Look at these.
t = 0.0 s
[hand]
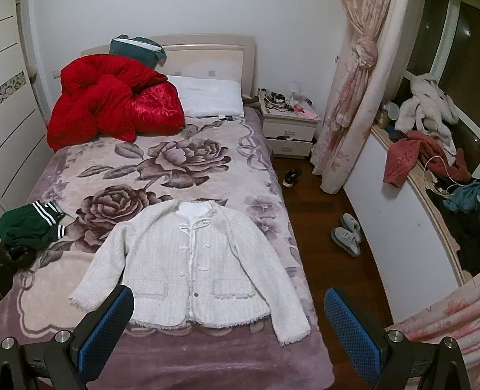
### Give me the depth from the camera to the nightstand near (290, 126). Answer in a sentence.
The camera is 171.8 centimeters from the nightstand near (290, 126).

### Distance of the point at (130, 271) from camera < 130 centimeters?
yes

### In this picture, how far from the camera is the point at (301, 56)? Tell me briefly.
159.7 centimeters, roughly.

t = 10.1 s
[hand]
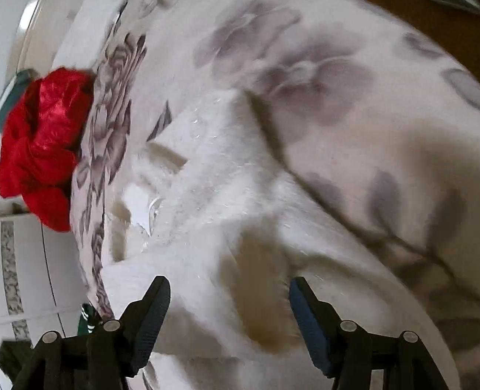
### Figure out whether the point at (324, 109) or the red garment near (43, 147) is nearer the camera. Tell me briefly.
The point at (324, 109), by the look of it.

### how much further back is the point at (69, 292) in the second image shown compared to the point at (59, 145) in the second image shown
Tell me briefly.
Around 39.7 centimeters, I think.

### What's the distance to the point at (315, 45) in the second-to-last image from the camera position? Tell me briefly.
Estimated at 152.2 centimeters.

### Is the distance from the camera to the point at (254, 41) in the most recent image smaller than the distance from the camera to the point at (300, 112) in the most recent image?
no

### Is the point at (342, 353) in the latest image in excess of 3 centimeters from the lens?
yes

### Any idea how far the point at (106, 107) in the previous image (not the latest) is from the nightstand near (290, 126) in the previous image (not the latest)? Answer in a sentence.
That's roughly 132.0 centimeters.

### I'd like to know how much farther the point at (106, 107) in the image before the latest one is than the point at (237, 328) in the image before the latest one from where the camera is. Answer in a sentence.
Depth difference is 50.0 centimeters.

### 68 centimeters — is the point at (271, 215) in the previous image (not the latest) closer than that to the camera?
no

